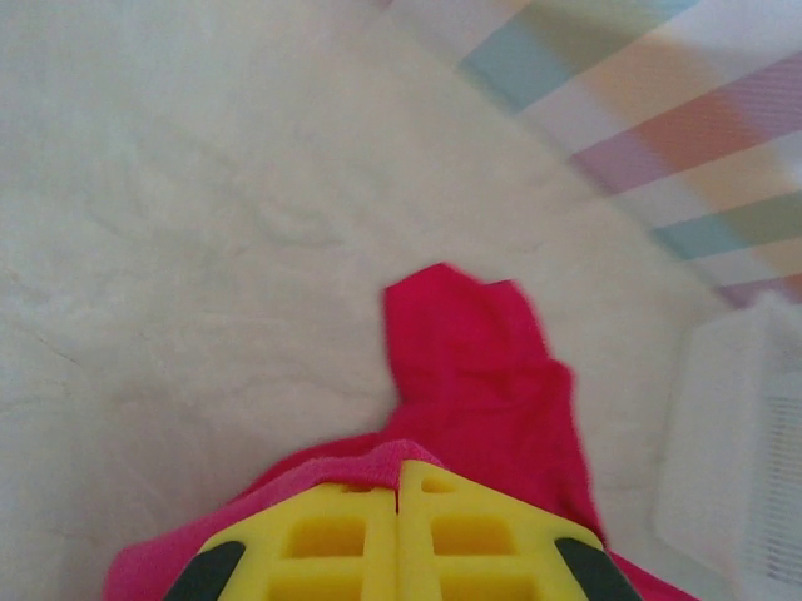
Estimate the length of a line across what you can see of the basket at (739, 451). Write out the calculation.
Real span ≈ 29.6 cm
Edges: (728, 314), (728, 576)
Span in the image = 576 − 314 = 262 px
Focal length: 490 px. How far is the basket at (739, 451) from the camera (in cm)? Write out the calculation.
Distance = focal length × real span ÷ span in the image = 490 × 29.6 ÷ 262 = 55.4 cm
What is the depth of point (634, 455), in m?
0.578
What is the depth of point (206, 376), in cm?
33.9
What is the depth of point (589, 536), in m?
0.064
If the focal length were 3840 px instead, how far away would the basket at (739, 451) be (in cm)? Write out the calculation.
Distance = focal length × real span ÷ span in the image = 3840 × 29.6 ÷ 262 = 433.8 cm
